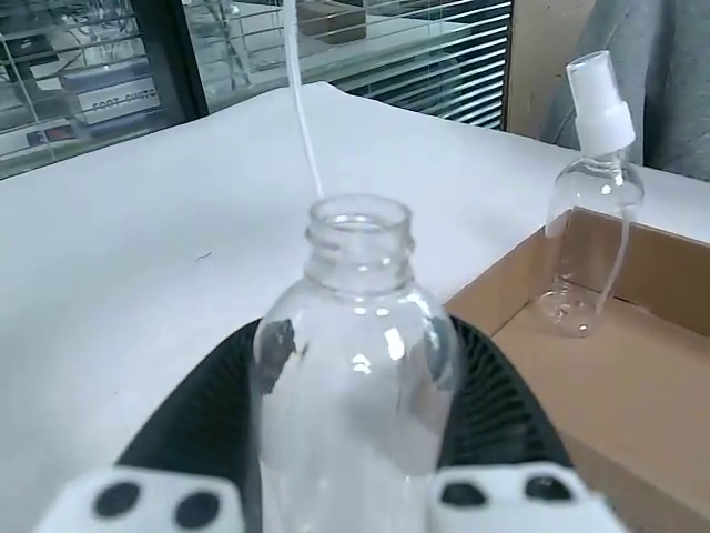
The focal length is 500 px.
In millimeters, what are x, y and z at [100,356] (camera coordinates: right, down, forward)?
(-160, 54, 303)

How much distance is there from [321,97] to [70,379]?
53.4cm

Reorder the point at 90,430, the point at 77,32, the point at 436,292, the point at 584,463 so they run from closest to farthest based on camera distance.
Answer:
1. the point at 584,463
2. the point at 90,430
3. the point at 436,292
4. the point at 77,32

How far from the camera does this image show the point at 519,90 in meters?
0.976

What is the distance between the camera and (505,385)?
102 millimetres

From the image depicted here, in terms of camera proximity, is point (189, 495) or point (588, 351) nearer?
point (189, 495)

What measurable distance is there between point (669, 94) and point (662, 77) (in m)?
0.019

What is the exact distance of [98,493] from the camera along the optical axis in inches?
2.88

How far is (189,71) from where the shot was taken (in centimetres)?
64.8

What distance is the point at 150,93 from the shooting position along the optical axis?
2.149 ft

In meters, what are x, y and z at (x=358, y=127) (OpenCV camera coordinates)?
(-0.009, -0.169, 0.604)

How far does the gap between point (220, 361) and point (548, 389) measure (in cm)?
20.0

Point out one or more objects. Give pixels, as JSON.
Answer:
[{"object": "clear bottle", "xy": [357, 238]}]

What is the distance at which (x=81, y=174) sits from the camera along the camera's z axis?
53.5 cm

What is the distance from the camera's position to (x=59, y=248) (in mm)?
412

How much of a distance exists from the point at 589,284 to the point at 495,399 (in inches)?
7.86

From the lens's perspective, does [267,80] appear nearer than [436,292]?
No

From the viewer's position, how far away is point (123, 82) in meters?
0.637
